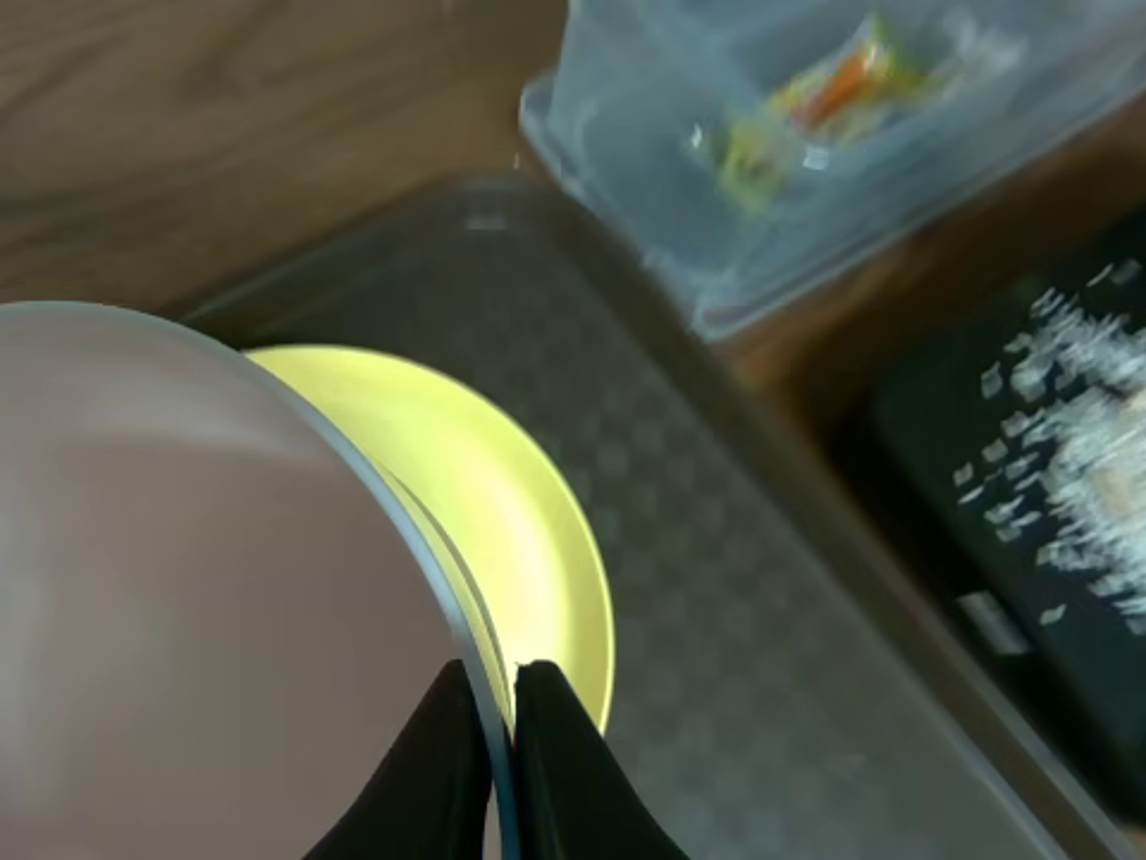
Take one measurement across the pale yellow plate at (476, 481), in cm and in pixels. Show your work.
Real span ≈ 14.0 cm
Edge pixels: (356, 348), (611, 704)
Span in the image = √((611 − 356)² + (704 − 348)²) = 438 px
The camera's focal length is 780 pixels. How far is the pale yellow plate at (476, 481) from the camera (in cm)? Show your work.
Distance = focal length × real span ÷ span in the image = 780 × 14.0 ÷ 438 = 24.9 cm
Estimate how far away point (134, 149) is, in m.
0.310
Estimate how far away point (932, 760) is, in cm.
25.6
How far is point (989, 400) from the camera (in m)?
0.311
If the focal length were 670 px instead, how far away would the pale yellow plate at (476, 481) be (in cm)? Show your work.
Distance = focal length × real span ÷ span in the image = 670 × 14.0 ÷ 438 = 21.4 cm
